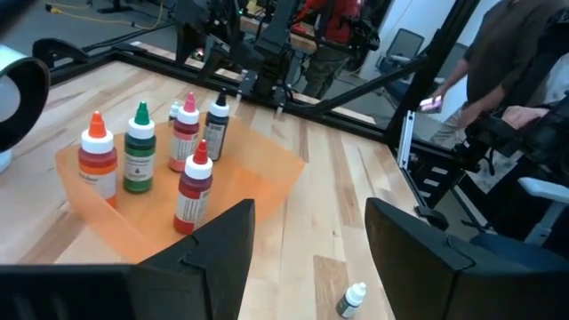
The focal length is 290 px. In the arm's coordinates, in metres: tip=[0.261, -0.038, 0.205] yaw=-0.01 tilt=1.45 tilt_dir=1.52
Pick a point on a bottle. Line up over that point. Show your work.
Bottle: pixel (196, 179)
Where the gripper would land: below the image
Gap right in the image: about -0.072 m
Gap up in the image: about 0.170 m
Image right, in the arm's axes = (cos(yaw), sin(yaw)) = (cos(-0.01), sin(-0.01)) = (1.000, -0.010)
Image up, in the arm's axes = (-sin(yaw), cos(yaw)) = (0.010, 1.000)
Move = gap right * image right + gap up * image up = -0.072 * (1.000, -0.010) + 0.170 * (0.010, 1.000) = (-0.070, 0.171) m
Goal = tip + move = (0.261, -0.038) + (-0.070, 0.171) = (0.191, 0.133) m
Length of the move = sqrt((-0.070)^2 + 0.171^2) = 0.185 m
Lined up already (within 0.02 m)? 0.185 >= 0.02, so no
